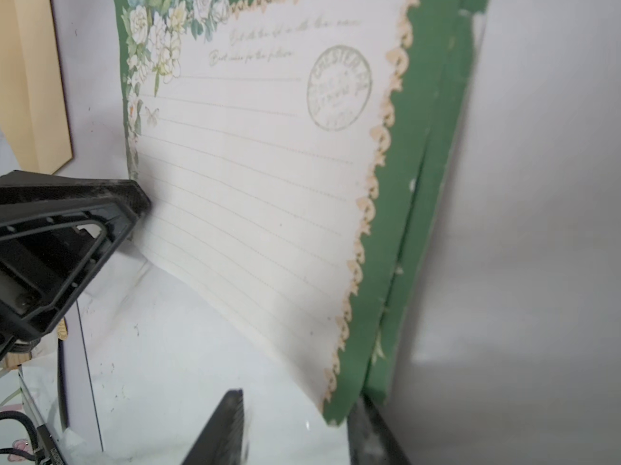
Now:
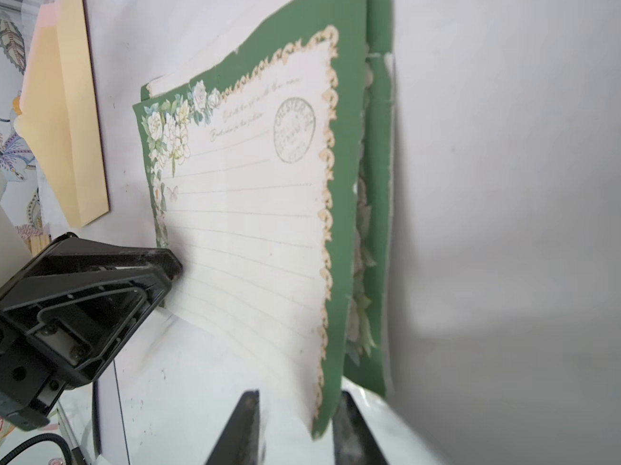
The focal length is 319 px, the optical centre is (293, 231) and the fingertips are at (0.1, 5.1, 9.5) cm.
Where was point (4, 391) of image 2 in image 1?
out of view
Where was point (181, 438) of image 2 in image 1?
[156, 397]
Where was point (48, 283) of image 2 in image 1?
out of view
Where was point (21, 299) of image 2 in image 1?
out of view
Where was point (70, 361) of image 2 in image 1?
[15, 309]
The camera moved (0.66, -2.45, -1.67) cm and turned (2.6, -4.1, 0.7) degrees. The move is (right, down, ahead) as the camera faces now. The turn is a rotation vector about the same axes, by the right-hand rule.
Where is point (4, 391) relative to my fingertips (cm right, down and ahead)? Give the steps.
In image 1: out of view, so can't triangulate
Estimated depth ≈ 15.9 cm
Right of the camera ≈ -14.4 cm
Down from the camera ≈ 7.5 cm
Offset = (right, down, depth) − fingertips = (-14.4, 7.5, 15.9) − (0.1, 5.1, 9.5) = (-14.5, 2.4, 6.4) cm
Between the fingers? no
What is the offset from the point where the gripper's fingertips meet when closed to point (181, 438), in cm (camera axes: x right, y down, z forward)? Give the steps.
In image 1: (156, 397)
Lens distortion: small, but non-square pixels can throw off triangulation
Estimated depth ≈ 21.6 cm
Right of the camera ≈ -7.6 cm
Down from the camera ≈ 13.2 cm
Offset = (right, down, depth) − fingertips = (-7.6, 13.2, 21.6) − (0.1, 5.1, 9.5) = (-7.7, 8.1, 12.1) cm
Between the fingers? no
